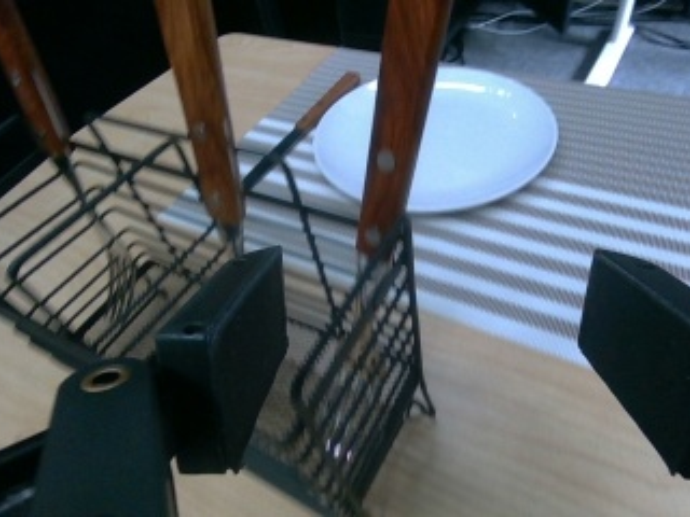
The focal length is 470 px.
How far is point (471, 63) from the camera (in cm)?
173.1
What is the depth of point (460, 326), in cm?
28.7
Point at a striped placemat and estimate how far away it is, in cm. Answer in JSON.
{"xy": [671, 186], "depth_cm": 34.6}
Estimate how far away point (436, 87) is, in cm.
45.4
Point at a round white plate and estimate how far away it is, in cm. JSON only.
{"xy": [488, 145], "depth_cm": 39.5}
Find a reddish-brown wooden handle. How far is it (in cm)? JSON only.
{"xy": [184, 35], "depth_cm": 13.5}
